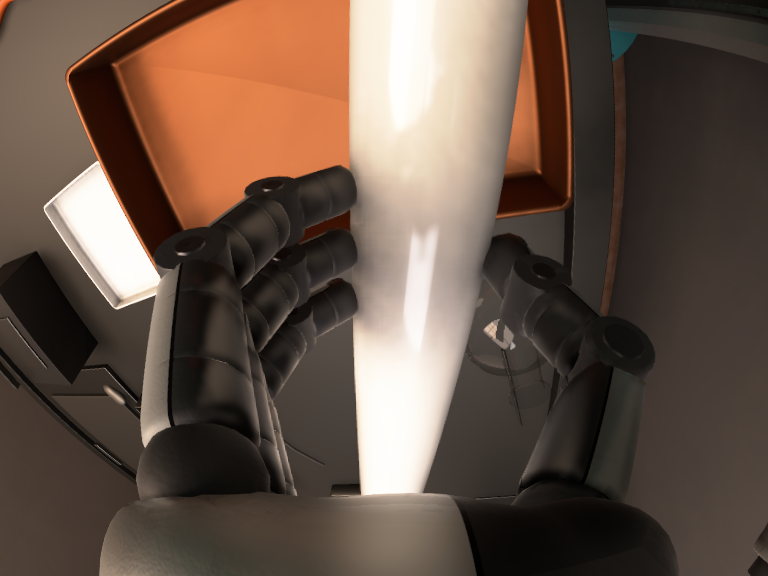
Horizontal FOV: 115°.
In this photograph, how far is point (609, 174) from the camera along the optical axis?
340mm

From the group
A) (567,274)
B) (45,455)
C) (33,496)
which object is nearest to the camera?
(567,274)

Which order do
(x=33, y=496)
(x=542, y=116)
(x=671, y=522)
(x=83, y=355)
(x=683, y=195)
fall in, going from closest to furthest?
(x=542, y=116)
(x=83, y=355)
(x=683, y=195)
(x=671, y=522)
(x=33, y=496)

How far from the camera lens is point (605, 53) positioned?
0.264 meters

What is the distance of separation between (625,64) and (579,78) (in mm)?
935

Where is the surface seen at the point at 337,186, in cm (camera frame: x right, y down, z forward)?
(-1.4, -3.0, 11.0)

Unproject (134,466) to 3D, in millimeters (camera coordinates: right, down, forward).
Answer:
(-783, 560, 928)

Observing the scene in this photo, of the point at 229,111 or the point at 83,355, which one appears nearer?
the point at 229,111

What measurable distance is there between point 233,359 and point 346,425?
68.6cm

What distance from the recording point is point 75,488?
1.543 metres

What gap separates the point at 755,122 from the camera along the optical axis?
437 mm

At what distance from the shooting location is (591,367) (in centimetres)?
8.0

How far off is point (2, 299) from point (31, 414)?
1853 millimetres

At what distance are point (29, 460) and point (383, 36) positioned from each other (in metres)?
2.514

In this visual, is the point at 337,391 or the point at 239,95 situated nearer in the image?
the point at 239,95

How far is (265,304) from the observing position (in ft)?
0.329

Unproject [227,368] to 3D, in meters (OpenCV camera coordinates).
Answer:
(-0.024, 0.012, 0.053)

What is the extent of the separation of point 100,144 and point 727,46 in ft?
2.591

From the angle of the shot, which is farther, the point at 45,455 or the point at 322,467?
the point at 45,455

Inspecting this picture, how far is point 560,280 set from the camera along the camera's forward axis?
0.349 feet

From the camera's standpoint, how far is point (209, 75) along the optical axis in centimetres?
31.2

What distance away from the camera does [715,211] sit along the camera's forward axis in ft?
2.134

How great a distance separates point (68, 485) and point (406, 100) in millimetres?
2652
